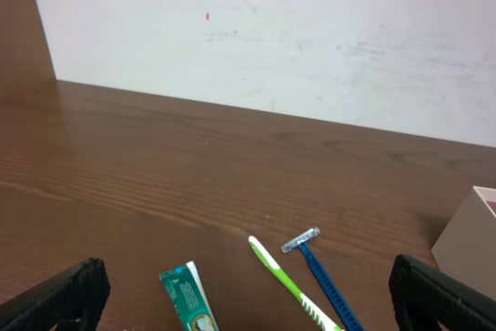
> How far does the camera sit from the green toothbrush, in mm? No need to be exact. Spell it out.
Two hundred forty-five millimetres
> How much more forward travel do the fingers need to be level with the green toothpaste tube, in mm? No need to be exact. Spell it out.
One hundred twenty-one millimetres
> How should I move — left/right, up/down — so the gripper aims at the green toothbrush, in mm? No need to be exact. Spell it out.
Sixty-five millimetres right; one hundred forty-eight millimetres down
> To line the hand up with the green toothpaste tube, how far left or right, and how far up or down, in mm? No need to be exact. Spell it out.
Fifty-three millimetres left; one hundred thirty-five millimetres down
